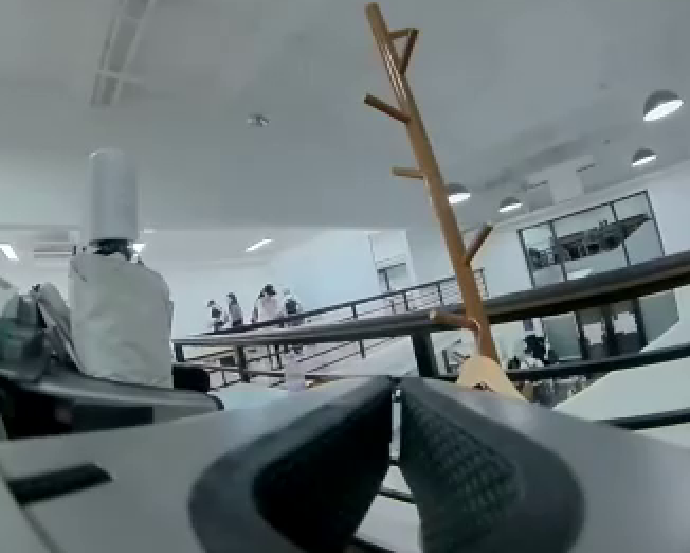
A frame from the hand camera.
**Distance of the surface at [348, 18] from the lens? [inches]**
About 100.1 in.

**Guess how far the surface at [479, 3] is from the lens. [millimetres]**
About 2374 mm.

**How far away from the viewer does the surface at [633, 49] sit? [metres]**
About 2.729 m.

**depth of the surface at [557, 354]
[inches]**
About 274.9 in.

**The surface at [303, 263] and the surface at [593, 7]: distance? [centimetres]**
About 636.8 cm.

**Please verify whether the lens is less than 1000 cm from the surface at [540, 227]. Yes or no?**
Yes.

